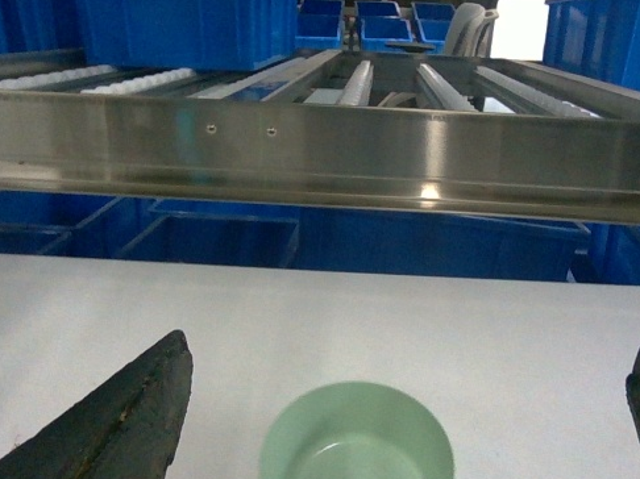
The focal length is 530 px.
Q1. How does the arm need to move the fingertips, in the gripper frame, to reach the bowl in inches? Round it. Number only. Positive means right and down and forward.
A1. -1, 10, 6

